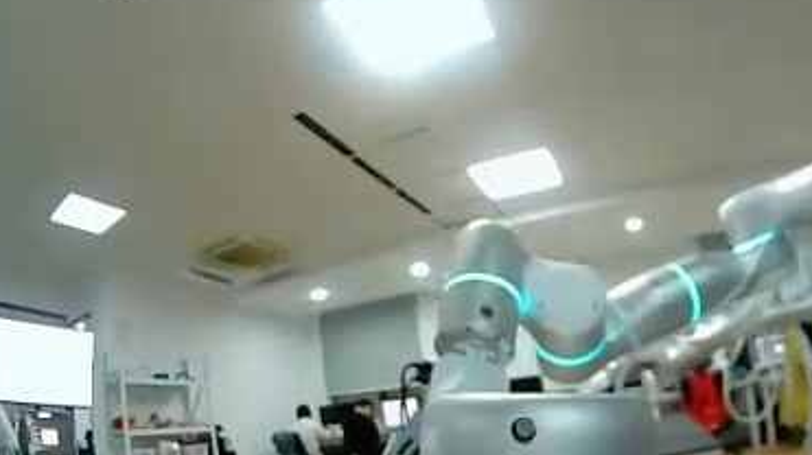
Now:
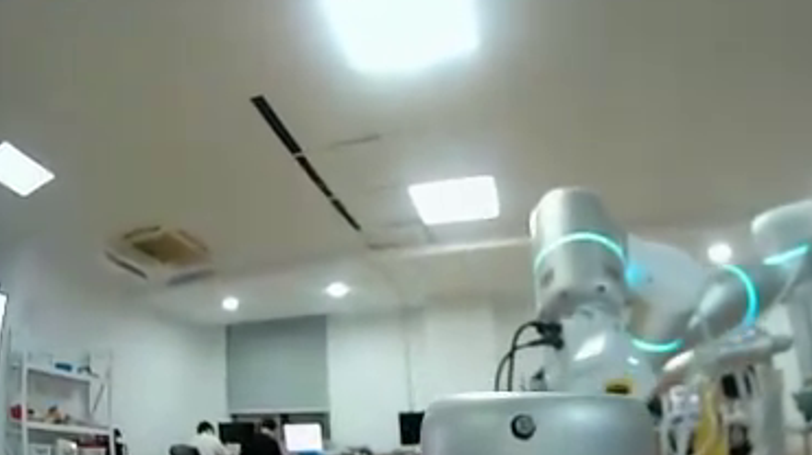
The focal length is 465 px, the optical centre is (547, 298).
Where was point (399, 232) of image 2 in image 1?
[469, 211]
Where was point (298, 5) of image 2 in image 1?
[310, 31]
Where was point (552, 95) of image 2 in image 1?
[584, 65]
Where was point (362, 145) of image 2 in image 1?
[412, 138]
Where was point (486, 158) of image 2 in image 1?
[534, 133]
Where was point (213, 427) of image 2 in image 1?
[312, 411]
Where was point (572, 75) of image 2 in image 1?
[598, 43]
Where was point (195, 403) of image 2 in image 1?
[295, 390]
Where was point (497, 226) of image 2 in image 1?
[563, 193]
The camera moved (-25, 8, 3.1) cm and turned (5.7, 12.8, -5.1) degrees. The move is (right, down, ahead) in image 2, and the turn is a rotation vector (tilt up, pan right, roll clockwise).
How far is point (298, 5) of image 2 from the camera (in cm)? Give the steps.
Match in image 1: (310, 31)
Lens distortion: too large to triangulate
Estimated depth ≈ 144.9 cm
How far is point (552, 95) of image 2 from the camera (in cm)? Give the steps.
Match in image 1: (584, 65)
Lens distortion: too large to triangulate
Estimated depth ≈ 236.9 cm
